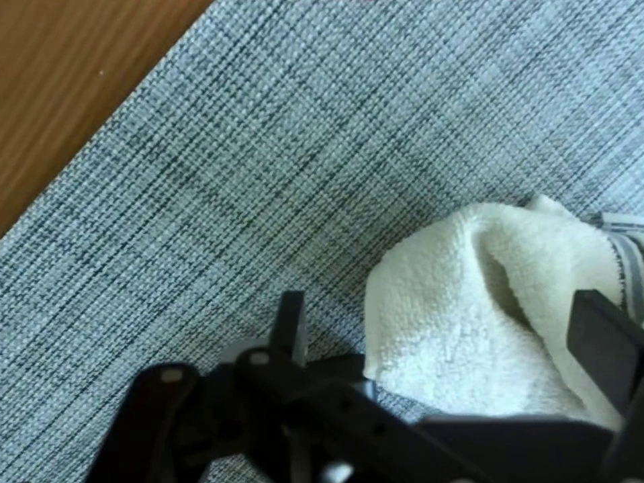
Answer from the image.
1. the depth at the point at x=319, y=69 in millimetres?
198
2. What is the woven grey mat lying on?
It appears to be lying on a brown wooden surface.
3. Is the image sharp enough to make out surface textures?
Yes, surface textures are visible, though the image is a little soft.
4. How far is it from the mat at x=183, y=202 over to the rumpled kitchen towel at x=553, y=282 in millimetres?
153
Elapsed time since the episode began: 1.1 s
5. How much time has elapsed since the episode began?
1.1 s have elapsed since the episode began.
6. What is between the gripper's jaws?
A white cloth
